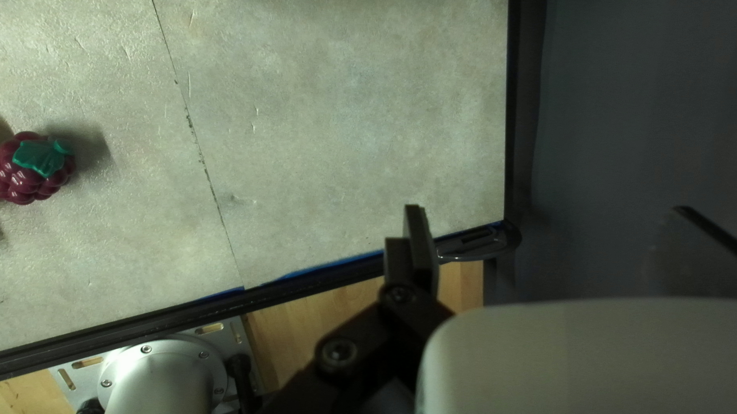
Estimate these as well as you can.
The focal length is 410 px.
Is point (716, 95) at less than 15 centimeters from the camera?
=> no
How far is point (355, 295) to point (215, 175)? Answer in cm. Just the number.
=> 20.9
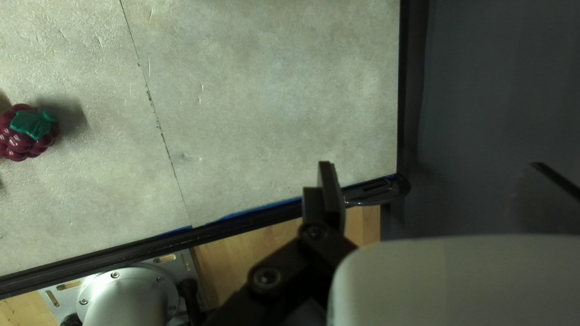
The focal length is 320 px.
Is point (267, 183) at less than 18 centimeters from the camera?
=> no
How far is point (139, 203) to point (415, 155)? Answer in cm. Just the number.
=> 37.9
